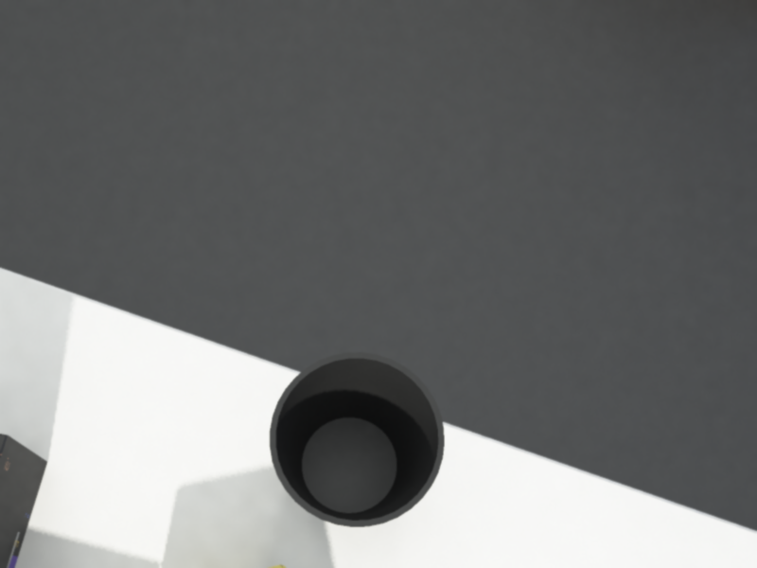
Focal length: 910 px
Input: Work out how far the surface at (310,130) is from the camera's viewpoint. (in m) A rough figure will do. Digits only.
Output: 1.37
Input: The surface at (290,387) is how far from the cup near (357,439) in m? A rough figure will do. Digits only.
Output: 0.09
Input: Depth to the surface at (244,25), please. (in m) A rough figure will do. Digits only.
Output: 1.42
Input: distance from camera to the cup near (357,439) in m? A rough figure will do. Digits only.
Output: 0.51
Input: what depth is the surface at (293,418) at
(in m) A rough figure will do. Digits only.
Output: 0.46
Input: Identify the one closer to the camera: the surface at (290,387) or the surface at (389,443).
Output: surface at (290,387)
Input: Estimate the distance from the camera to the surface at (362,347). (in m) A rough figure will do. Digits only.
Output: 1.25
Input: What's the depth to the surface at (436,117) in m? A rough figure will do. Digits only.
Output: 1.39
